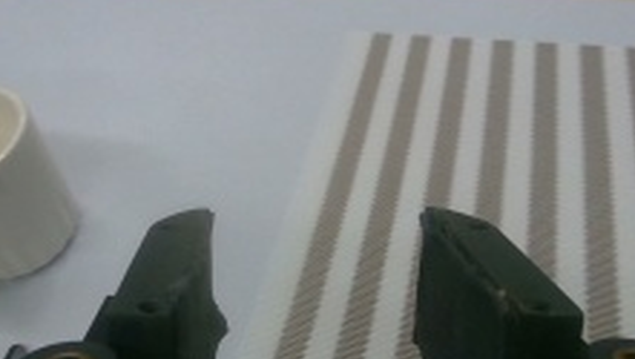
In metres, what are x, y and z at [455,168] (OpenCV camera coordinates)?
(0.064, -0.005, 0.303)

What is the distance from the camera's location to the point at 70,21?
1.402ft

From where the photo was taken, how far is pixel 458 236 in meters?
0.091

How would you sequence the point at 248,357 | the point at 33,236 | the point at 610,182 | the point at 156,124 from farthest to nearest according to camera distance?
the point at 156,124
the point at 610,182
the point at 33,236
the point at 248,357

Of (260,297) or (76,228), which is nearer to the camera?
(260,297)

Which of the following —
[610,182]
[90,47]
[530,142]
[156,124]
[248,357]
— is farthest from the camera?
[90,47]

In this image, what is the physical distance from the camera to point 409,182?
0.299 m

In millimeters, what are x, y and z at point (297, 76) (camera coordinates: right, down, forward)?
(-12, -58, 361)

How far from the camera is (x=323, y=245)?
277 mm

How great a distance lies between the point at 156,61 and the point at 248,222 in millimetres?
148

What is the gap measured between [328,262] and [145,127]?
0.139m

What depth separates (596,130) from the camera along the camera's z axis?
0.312m

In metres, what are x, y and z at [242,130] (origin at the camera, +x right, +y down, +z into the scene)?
(-0.041, -0.026, 0.334)

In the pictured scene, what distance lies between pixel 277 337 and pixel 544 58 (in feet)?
0.703

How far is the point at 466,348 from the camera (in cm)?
8.2

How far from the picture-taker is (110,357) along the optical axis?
66mm

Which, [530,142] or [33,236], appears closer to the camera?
[33,236]

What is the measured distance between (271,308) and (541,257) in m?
0.113

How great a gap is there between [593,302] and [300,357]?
0.378 ft

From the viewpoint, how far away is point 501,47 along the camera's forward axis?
0.361m

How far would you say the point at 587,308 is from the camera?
247 mm

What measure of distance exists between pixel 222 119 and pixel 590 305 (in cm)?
20.0
